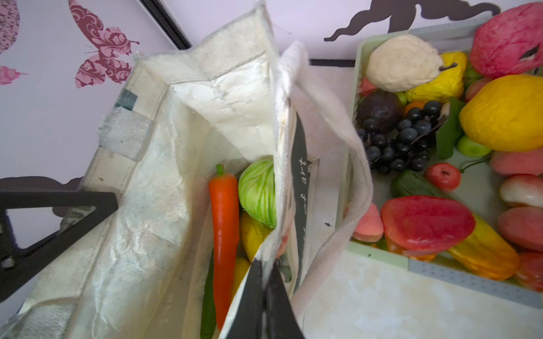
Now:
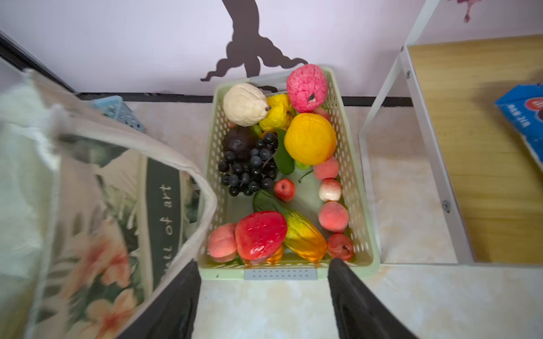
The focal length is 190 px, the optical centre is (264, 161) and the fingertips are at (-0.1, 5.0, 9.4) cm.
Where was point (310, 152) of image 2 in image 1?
[521, 131]
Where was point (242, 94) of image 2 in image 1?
[406, 47]
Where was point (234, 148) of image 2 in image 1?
[377, 116]
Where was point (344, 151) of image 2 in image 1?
out of view
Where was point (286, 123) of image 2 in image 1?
[457, 92]
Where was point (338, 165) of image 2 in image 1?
out of view
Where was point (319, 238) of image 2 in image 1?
[510, 251]
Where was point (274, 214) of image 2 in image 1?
[453, 204]
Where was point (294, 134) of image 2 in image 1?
[499, 102]
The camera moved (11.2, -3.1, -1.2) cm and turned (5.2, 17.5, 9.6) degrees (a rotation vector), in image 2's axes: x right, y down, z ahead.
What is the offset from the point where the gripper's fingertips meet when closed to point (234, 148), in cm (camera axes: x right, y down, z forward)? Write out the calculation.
Match in image 1: (377, 116)
Lens distortion: small
Corrected for the turn = (377, 116) rotated by (-5.2, -17.5, -9.6) degrees = (301, 127)
Parallax in x = 301 − 234 = 67 px
Pixels from centre = 301 − 264 = 37 px
Depth = (focal length × move right − pixels from centre × move ahead) / parallax = (190 × 11.2 − 37 × (-1.2)) / 67 = (2128 − (-44.4)) / 67 = 2172.4 / 67 = 32.4 cm
Right of the camera ≈ -5.1 cm
Down from the camera ≈ -2.0 cm
From the fingertips = (right, down, depth) − fingertips = (-5.1, -2.0, 32.4) − (-0.1, 5.0, 9.4) = (-5.0, -7.0, 23.0) cm
Between the fingers? no
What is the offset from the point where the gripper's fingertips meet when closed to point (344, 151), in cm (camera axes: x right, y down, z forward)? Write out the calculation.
Match in image 1: out of view, so can't triangulate
Depth by eye ≈ 27.3 cm
Right of the camera ≈ 11.6 cm
Down from the camera ≈ -1.3 cm
From the fingertips = (right, down, depth) − fingertips = (11.6, -1.3, 27.3) − (-0.1, 5.0, 9.4) = (11.7, -6.3, 17.9) cm
Between the fingers? no
